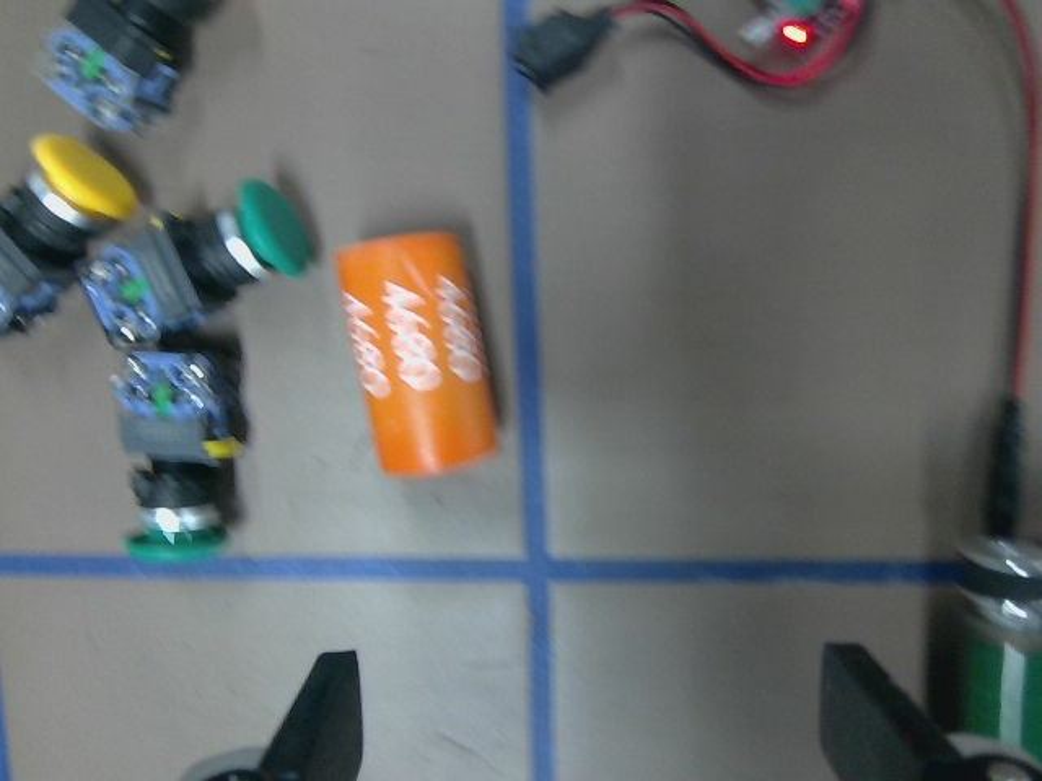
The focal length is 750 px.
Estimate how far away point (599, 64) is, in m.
0.288
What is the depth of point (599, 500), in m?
0.307
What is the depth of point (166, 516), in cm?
28.6
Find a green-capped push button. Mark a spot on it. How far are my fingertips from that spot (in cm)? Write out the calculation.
Where the fingertips would meet: pixel (584, 664), depth ~ 16.0 cm
Green-capped push button: pixel (272, 228), depth ~ 27.3 cm
Ahead = object depth - fingertip depth = 27.3 - 16.0 = 11.3 cm
Right of the fingertips ~ -10.4 cm
Down from the fingertips ~ -11.7 cm
Total distance = sqrt(ahead**2 + right**2 + down**2) = sqrt(11.3**2 + (-10.4)**2 + (-11.7)**2) = 19.3 cm
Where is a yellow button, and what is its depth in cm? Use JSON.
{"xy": [74, 170], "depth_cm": 27.4}
